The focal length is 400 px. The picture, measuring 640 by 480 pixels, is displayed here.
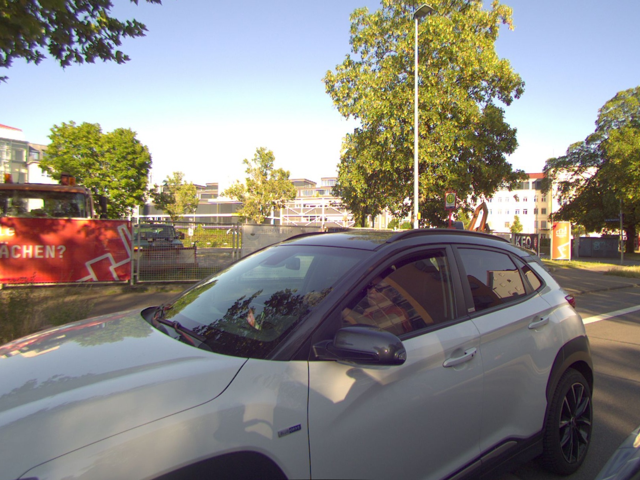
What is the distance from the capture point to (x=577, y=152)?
3967cm

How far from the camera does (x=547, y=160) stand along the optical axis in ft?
130

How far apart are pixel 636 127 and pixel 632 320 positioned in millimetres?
17754

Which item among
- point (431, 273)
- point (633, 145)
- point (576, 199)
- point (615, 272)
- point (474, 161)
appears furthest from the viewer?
point (576, 199)

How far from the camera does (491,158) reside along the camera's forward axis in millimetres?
16452

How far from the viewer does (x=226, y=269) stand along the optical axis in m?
2.56

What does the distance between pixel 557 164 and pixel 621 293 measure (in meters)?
31.5

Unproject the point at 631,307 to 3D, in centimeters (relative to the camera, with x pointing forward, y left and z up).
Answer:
(933, -742, -155)

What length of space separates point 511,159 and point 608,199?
23601mm

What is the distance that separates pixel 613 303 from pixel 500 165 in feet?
23.9

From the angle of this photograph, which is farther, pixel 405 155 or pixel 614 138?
pixel 614 138

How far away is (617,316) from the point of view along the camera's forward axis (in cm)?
819

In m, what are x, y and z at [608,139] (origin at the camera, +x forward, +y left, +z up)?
(22.74, -16.79, 5.65)

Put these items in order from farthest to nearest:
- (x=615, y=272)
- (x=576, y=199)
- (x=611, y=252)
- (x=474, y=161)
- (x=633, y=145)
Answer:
(x=576, y=199) > (x=611, y=252) > (x=633, y=145) > (x=615, y=272) > (x=474, y=161)

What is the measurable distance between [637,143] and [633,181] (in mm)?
2674

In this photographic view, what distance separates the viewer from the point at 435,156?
18.0m

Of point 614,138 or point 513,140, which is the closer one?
point 513,140

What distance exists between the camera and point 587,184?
38.5 meters

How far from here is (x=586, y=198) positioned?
121ft

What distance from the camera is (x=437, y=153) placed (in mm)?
15764

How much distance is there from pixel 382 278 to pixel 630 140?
23.5 m

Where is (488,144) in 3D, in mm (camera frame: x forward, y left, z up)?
(16733, -7180, 3909)

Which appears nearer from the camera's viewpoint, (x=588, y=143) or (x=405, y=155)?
(x=405, y=155)
